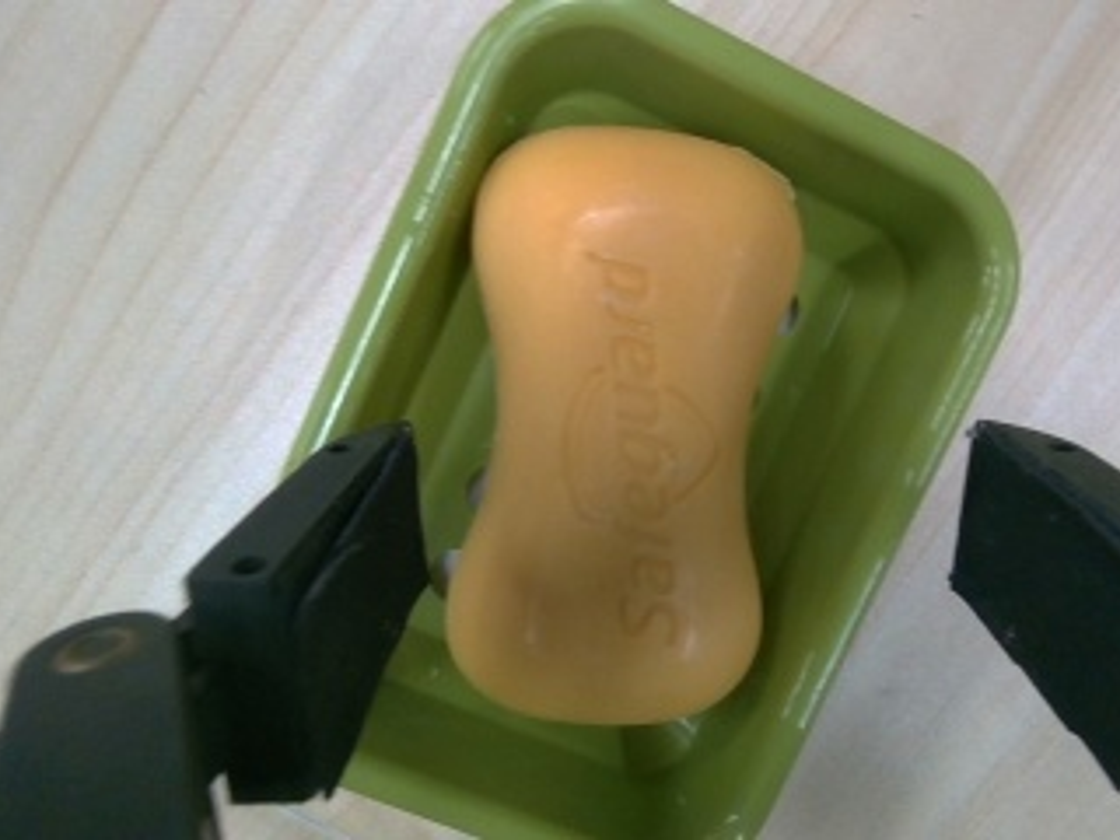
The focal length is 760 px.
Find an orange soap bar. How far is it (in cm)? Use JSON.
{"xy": [628, 421], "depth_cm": 10.6}
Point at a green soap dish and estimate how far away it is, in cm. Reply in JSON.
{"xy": [904, 351], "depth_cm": 12.8}
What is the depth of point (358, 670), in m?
0.08
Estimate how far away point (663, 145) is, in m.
0.11
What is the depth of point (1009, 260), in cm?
11.6
